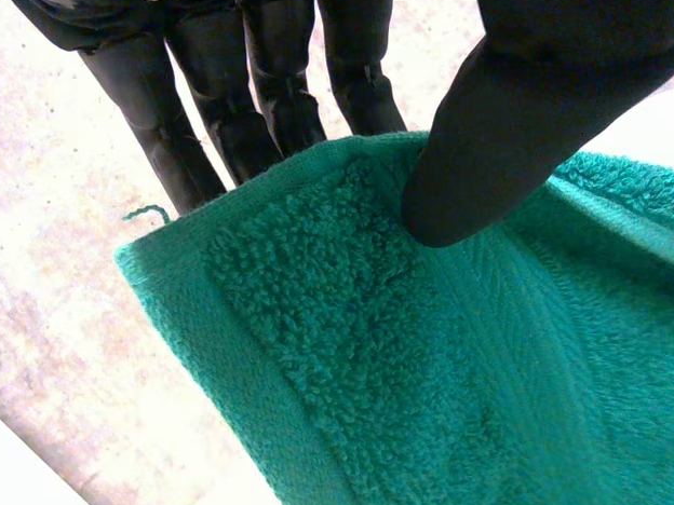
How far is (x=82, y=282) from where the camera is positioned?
2.002ft

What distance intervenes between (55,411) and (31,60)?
499 millimetres

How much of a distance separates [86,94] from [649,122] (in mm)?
920

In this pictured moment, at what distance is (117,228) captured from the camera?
2.043ft

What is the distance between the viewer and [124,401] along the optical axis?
62.6 cm

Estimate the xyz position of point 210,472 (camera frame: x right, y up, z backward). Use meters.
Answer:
(-0.199, -0.345, -0.659)

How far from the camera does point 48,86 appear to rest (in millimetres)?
598

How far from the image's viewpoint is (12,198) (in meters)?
0.59

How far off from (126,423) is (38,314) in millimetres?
203

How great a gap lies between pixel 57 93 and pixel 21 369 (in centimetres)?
39.5

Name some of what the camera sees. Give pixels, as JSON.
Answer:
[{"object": "towel", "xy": [348, 349]}]

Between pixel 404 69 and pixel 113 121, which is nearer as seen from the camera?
pixel 113 121

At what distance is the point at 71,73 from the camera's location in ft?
1.99

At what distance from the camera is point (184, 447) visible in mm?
648

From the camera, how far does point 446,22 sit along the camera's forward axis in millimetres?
770

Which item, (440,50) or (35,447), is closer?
(35,447)

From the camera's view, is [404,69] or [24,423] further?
[404,69]

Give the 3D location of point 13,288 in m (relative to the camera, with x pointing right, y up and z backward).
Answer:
(-0.451, -0.051, -0.587)
